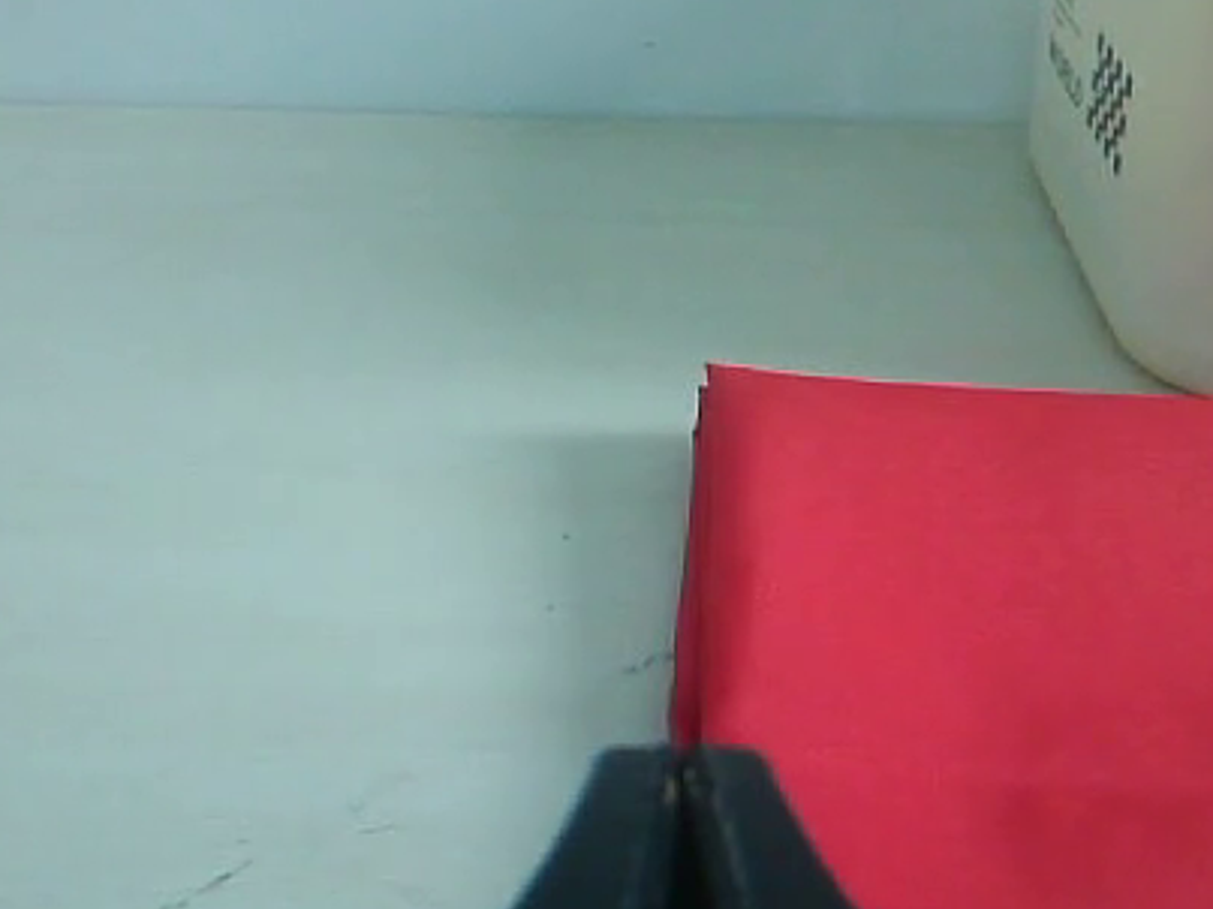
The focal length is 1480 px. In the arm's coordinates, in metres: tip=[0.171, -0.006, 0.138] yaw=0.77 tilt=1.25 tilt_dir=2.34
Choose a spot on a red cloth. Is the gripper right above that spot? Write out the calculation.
Red cloth: at (1208, 729)
Where the gripper would land: below the image
Gap right in the image: about 0.117 m
Gap up in the image: about 0.147 m
Image right, in the arm's axes = (cos(yaw), sin(yaw)) = (cos(0.77), sin(0.77)) = (0.718, 0.696)
Image up, in the arm's axes = (-sin(yaw), cos(yaw)) = (-0.696, 0.718)
Move = gap right * image right + gap up * image up = 0.117 * (0.718, 0.696) + 0.147 * (-0.696, 0.718) = (-0.018, 0.187) m
Target = tip + move = (0.171, -0.006) + (-0.018, 0.187) = (0.153, 0.181) m
Length of the move = sqrt((-0.018)^2 + 0.187^2) = 0.188 m
Lined up (within 0.02 m)? 0.188 >= 0.02, so no
